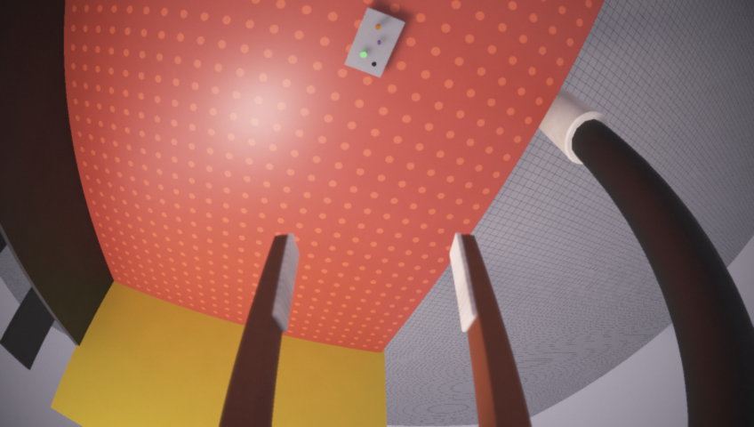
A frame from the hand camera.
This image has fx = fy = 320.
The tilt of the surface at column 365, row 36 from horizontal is 0°.
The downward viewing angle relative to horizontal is 52°.
